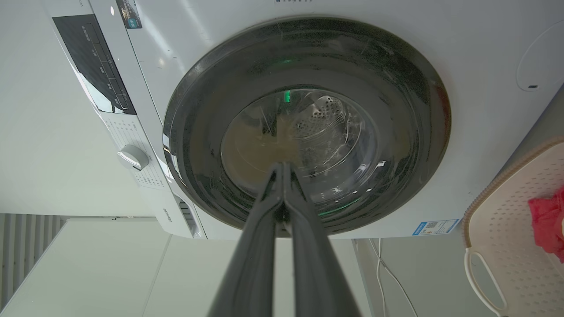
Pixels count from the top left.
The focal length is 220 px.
- I'm trying to figure out if the spot at (262, 123) or the spot at (201, 50) is closer to the camera. Which?
- the spot at (201, 50)
- I'm trying to figure out if the spot at (137, 133) or the spot at (514, 31) is closer to the camera. Which?
- the spot at (514, 31)
- I'm trying to figure out if the spot at (503, 139) or the spot at (442, 135) is closer to the camera. Which?
- the spot at (442, 135)
